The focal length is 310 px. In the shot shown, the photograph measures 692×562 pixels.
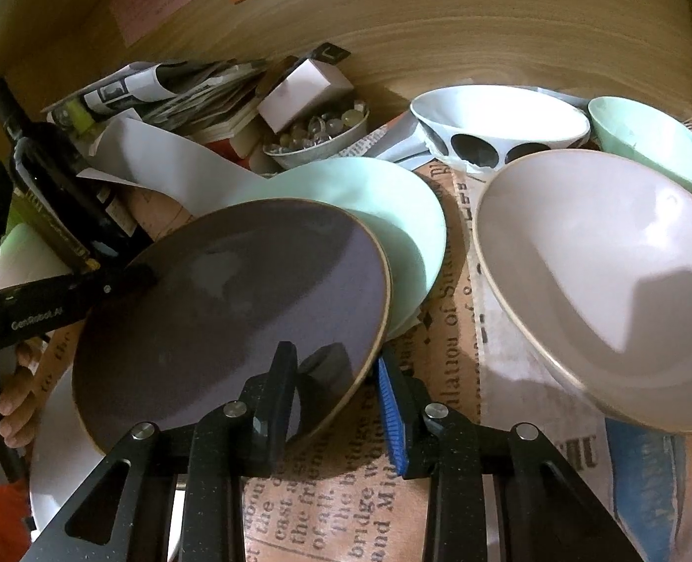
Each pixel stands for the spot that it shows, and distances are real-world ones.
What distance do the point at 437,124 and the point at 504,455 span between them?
181mm

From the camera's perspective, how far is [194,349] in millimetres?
154

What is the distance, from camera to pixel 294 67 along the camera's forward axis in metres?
0.210

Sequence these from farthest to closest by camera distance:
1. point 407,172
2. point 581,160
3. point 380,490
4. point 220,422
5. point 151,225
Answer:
point 151,225 > point 407,172 > point 581,160 > point 380,490 > point 220,422

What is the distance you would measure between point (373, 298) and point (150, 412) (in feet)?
0.401

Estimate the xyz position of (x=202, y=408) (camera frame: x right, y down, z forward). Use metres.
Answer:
(-0.066, 0.060, 0.122)

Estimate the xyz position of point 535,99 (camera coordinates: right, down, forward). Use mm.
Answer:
(169, -158, 195)

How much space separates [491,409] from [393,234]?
0.373 feet

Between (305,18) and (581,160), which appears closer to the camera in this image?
(581,160)

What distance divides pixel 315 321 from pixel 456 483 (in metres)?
0.101

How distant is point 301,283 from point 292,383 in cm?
7.4

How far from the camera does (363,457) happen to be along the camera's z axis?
0.107m

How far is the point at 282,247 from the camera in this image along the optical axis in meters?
0.180

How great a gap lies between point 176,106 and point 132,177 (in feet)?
0.245

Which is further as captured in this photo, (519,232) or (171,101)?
(171,101)

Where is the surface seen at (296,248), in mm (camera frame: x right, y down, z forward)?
(-29, -19, 175)

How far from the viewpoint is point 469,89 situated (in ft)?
0.738

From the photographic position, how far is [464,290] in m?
0.149

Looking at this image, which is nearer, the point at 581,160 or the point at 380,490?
the point at 380,490

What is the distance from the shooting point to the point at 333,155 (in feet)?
0.776

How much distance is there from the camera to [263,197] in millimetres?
244

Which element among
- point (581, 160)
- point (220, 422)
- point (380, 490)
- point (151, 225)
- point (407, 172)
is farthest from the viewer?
point (151, 225)

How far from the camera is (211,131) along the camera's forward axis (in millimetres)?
225
